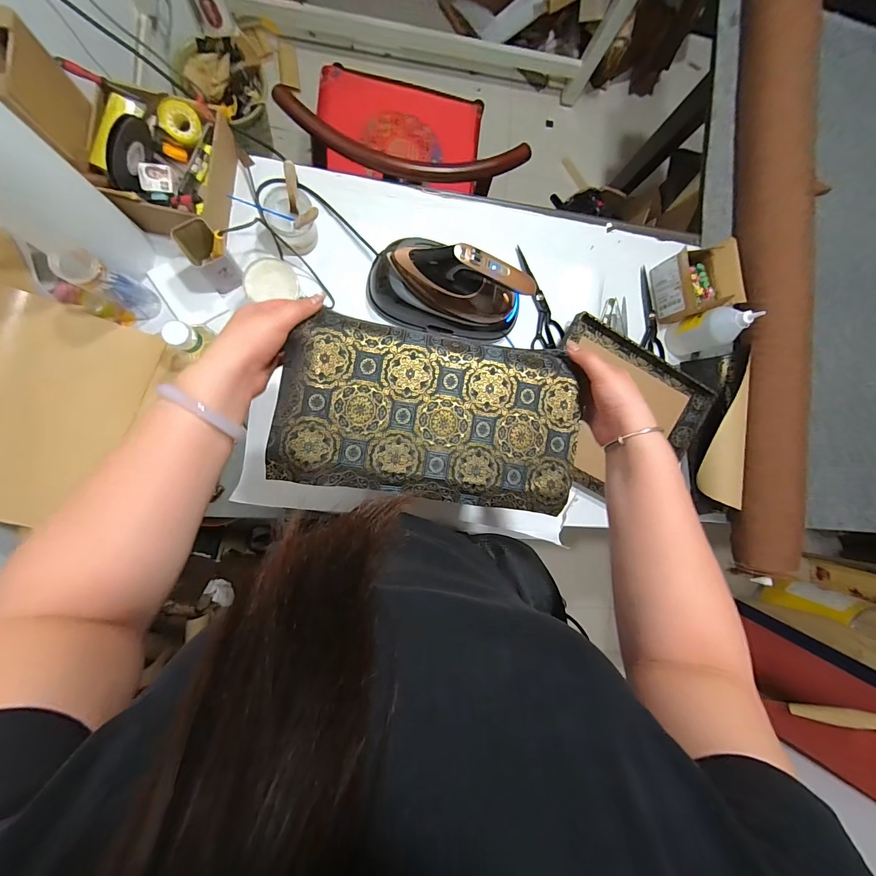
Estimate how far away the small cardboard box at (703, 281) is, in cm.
83.6
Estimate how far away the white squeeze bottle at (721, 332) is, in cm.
82.3
